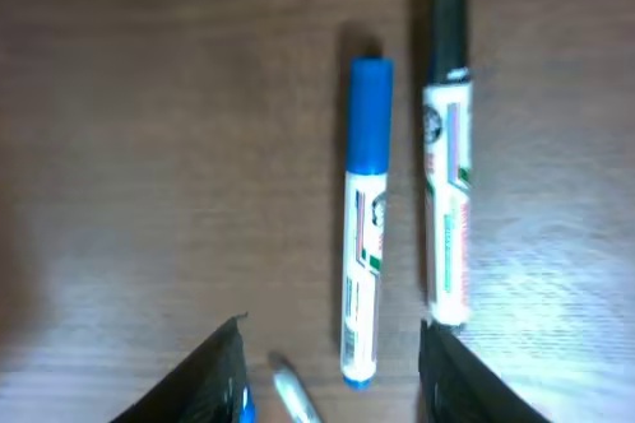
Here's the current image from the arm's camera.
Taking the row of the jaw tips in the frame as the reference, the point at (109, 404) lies below it.
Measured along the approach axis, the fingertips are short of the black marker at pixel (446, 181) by 61 mm.
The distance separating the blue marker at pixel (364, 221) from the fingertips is 62 mm.
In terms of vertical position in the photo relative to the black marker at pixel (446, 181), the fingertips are further down.
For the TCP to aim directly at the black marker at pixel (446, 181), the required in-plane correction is 39 mm to the right and 15 mm up.
